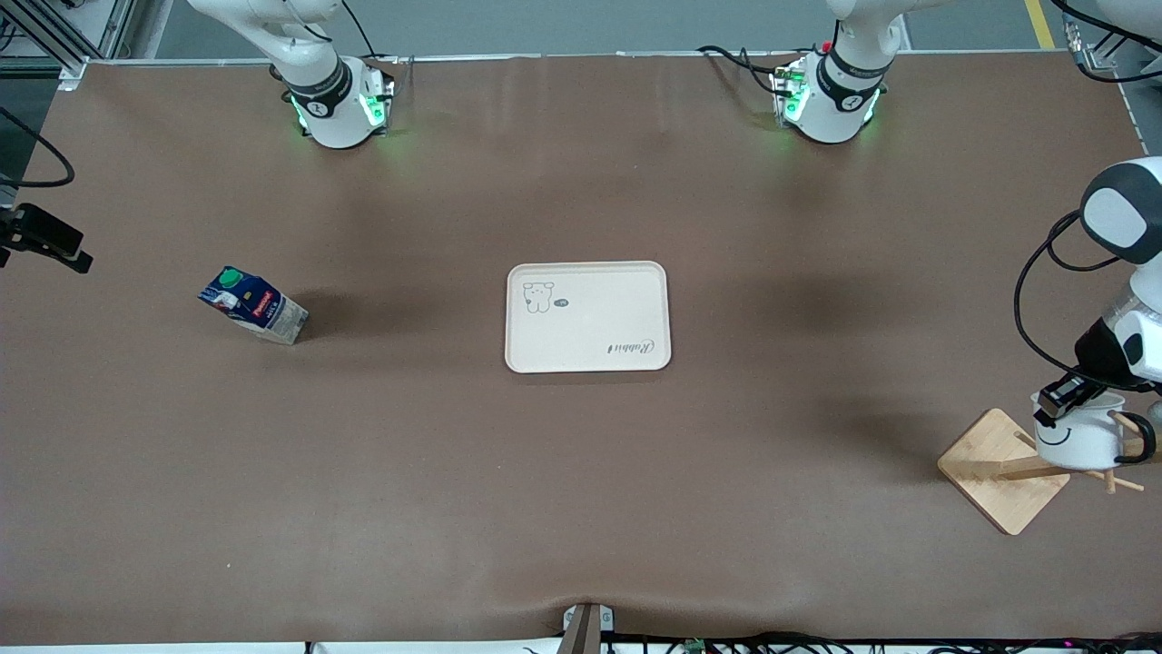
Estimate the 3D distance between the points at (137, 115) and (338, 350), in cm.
76.5
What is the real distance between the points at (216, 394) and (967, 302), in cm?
141.0
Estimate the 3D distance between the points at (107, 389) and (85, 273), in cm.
25.8
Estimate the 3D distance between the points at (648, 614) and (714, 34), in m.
2.25
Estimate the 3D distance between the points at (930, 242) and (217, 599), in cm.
143.3
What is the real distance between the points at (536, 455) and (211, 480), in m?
0.57
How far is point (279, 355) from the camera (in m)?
1.12
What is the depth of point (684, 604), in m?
0.95
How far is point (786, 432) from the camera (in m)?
1.05
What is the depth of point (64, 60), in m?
1.36
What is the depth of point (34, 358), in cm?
112.5
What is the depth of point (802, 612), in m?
0.95
